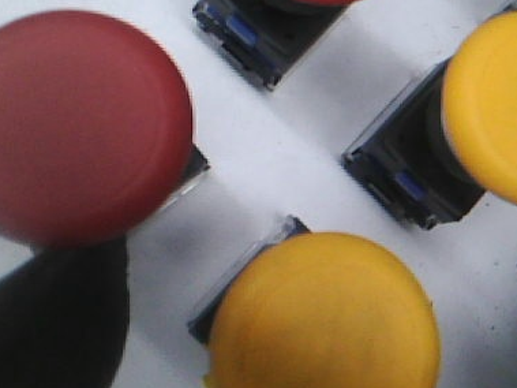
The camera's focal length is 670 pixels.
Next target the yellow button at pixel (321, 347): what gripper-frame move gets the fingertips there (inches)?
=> 0.1 inches left; 0.1 inches down; 0.3 inches back
